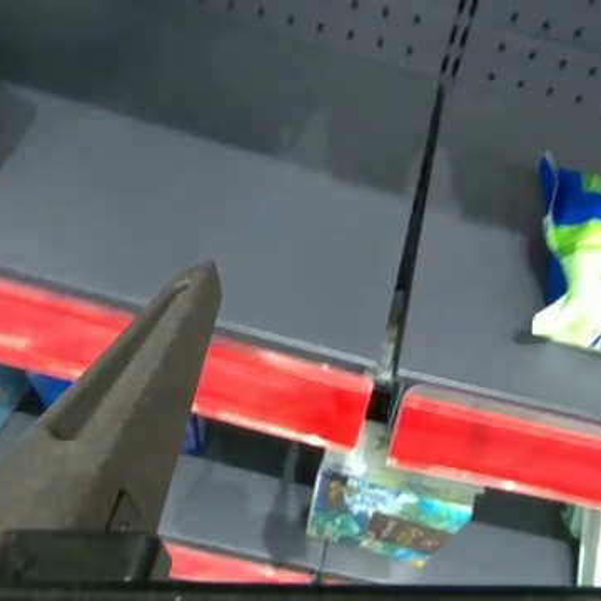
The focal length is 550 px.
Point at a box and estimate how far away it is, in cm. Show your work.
Position in the image: (388, 510)
Edges: (320, 473), (470, 518)
Size in the image = sqrt((470 - 320)^2 + (518 - 473)^2) = 157 px
Real size ≈ 13.6 cm
Depth = focal length * real size / size in the image = 550 * 13.6 / 157 = 47.6 cm
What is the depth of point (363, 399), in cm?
26.6
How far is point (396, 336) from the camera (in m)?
0.294
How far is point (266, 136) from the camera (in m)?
0.359
